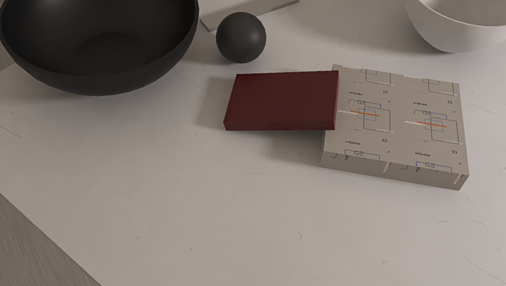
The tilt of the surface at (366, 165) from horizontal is 90 degrees.
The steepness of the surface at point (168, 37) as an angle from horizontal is 35 degrees.
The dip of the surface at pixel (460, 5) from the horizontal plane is 48 degrees.
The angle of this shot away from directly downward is 38 degrees.
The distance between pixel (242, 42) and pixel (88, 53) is 13.4cm.
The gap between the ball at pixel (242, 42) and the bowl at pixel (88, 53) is 1.9cm.
